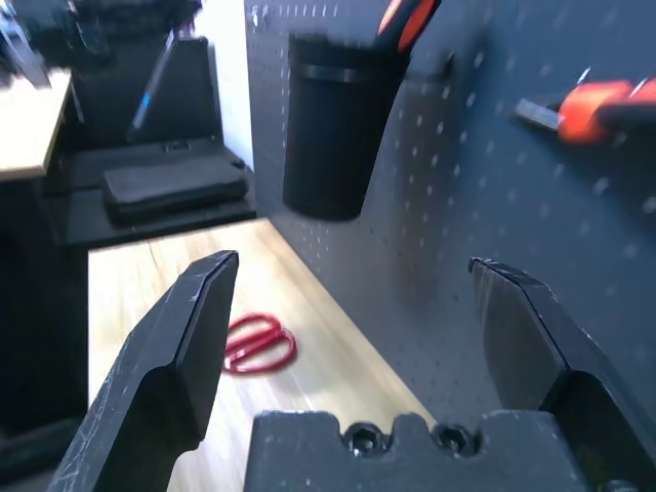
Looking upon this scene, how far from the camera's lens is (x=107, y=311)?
0.496 meters

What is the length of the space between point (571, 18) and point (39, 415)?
47.19 inches

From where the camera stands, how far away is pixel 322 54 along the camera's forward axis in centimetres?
23.5

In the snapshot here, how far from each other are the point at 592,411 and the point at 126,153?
4.840 ft

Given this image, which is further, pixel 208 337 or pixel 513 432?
pixel 208 337

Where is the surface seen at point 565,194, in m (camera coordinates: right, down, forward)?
(0.132, -0.027, 0.219)

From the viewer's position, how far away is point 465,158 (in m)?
0.279

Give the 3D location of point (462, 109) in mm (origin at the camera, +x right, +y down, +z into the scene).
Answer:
(95, -92, 273)

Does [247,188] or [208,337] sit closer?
[208,337]

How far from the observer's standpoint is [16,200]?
61.7cm

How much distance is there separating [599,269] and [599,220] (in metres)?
0.025

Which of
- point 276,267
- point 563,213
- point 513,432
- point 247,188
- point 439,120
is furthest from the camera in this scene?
point 247,188

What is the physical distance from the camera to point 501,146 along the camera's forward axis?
250 mm

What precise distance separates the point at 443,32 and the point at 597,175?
143 mm

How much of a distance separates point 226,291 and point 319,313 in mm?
399

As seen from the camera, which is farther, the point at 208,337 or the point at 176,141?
the point at 176,141

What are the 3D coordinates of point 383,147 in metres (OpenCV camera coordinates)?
(0.056, -0.088, 0.367)

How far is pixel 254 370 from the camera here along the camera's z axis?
0.424 meters

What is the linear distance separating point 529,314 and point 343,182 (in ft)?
0.644

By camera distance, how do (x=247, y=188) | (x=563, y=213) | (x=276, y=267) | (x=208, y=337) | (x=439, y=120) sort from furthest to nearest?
(x=247, y=188) > (x=276, y=267) > (x=439, y=120) > (x=563, y=213) > (x=208, y=337)

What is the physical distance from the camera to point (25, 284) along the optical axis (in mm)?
801

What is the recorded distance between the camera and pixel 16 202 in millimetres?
618

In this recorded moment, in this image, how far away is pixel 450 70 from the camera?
276 mm
